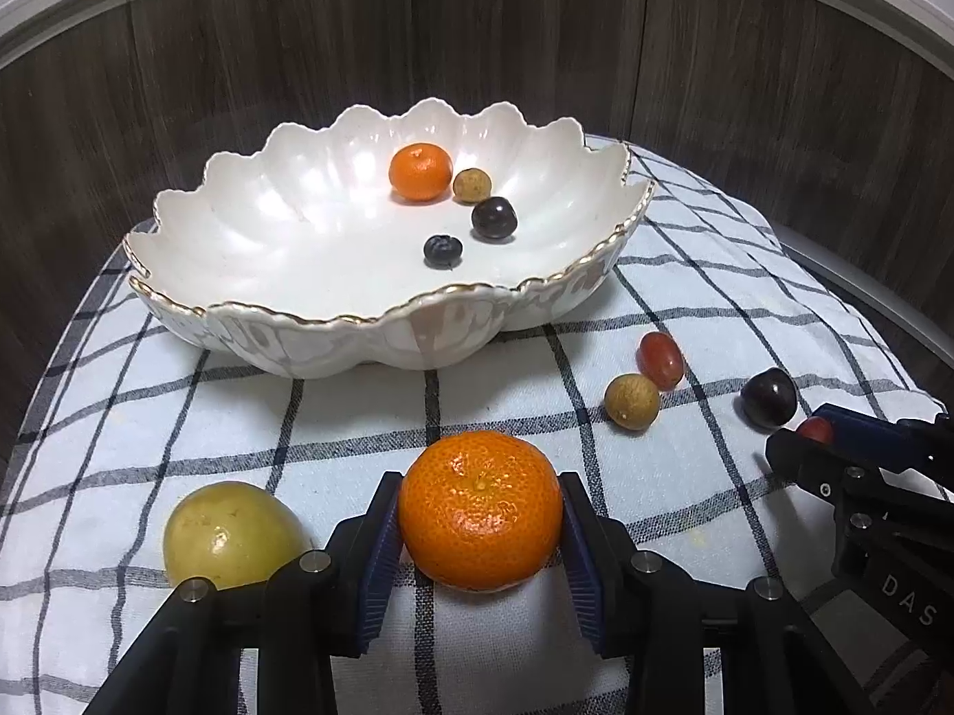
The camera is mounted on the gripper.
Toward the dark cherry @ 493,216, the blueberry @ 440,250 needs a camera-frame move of 29 millimeters to the right, 26 millimeters up and 15 millimeters forward.
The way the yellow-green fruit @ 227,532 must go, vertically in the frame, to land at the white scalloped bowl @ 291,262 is up.
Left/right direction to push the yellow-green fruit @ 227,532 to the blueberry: right.
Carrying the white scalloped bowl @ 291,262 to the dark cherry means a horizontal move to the right in the frame.
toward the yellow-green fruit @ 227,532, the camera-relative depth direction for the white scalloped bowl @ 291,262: closer
